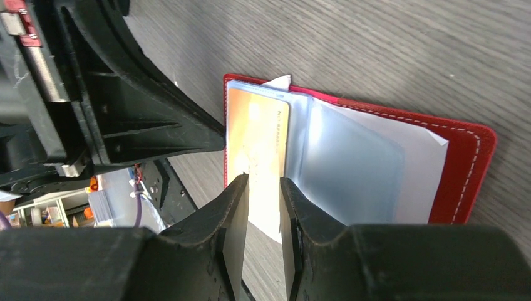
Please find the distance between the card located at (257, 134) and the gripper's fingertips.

1.3 in.

